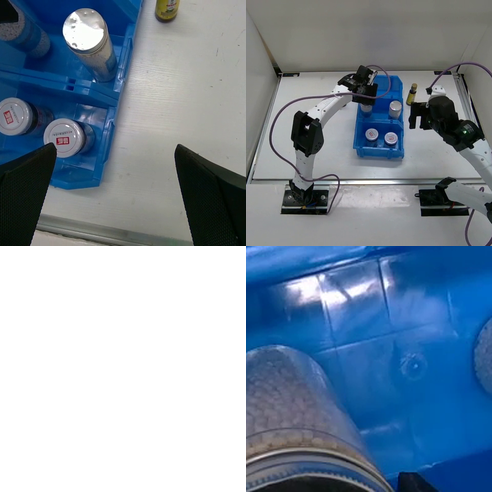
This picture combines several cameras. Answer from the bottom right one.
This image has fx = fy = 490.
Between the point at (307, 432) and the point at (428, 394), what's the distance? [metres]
0.171 m
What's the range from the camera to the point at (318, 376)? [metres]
0.216 m
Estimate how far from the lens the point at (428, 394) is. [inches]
11.4 in
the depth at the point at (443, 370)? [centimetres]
28.8 cm
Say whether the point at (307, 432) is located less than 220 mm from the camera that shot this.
yes
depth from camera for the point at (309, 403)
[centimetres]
15.4 cm
